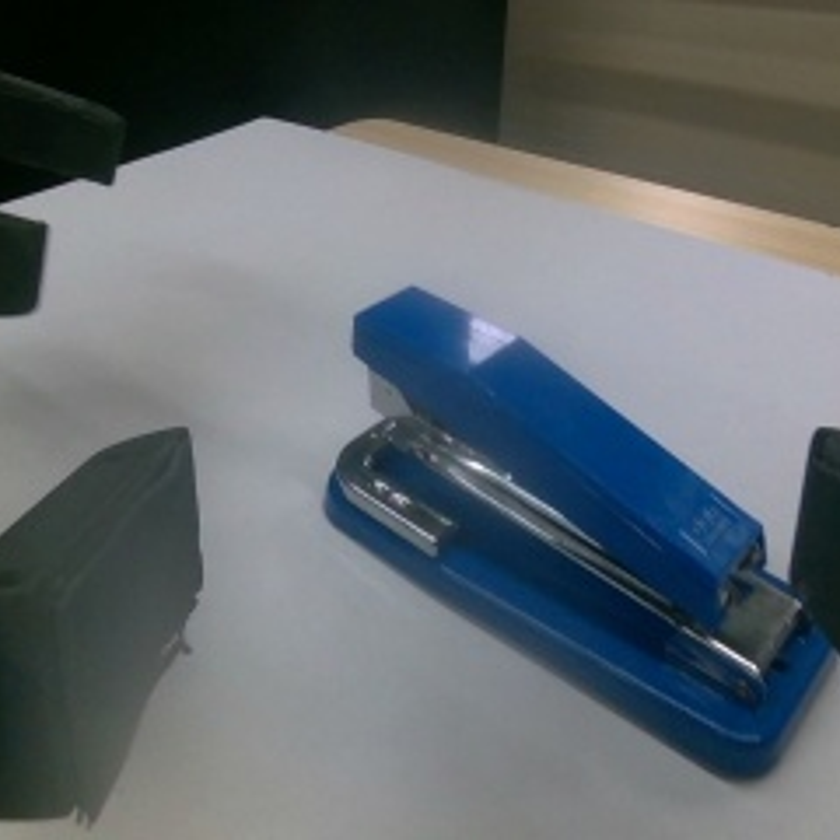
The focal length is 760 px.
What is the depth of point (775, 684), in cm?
16.0
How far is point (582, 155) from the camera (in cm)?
151.8
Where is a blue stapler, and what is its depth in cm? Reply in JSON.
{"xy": [505, 491], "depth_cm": 19.0}
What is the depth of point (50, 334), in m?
0.314
